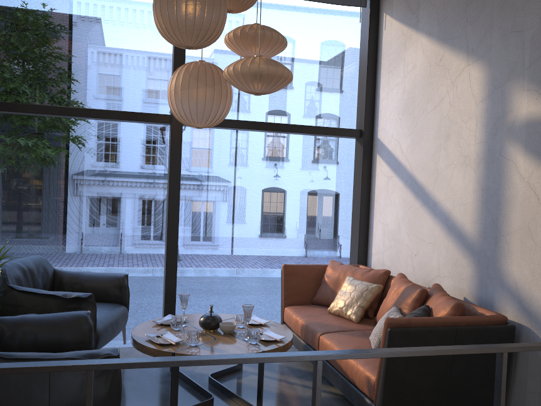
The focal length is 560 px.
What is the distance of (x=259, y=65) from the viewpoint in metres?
3.53

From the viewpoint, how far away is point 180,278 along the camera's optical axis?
515 cm

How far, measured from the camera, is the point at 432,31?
436 centimetres

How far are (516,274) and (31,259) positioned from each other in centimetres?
349

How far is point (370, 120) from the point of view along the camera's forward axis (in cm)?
534

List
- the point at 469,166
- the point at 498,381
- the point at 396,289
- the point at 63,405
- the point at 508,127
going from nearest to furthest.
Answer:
the point at 498,381 → the point at 63,405 → the point at 508,127 → the point at 469,166 → the point at 396,289

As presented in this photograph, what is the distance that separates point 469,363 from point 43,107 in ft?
12.4

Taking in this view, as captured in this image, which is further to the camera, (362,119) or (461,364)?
(362,119)

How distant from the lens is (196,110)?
386cm

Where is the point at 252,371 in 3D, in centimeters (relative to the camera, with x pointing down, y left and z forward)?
(131, 14, 434)

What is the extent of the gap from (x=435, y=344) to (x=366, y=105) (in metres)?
2.83

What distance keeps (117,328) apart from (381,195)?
8.43 ft

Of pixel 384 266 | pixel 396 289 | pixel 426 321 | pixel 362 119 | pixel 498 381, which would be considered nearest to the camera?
pixel 498 381

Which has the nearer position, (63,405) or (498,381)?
(498,381)

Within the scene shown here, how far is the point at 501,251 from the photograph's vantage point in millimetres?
3454

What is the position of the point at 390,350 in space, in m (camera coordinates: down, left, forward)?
(0.54, -0.44, 2.03)

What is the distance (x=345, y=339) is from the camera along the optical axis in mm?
3889

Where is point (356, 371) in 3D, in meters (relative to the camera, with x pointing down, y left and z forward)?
(1.03, -0.53, 3.39)

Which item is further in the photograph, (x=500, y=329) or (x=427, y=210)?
(x=427, y=210)

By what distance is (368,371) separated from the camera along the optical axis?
10.7ft

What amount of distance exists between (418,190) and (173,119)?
7.14ft

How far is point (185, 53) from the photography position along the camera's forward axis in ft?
16.0

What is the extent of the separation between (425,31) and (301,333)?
2.61 meters
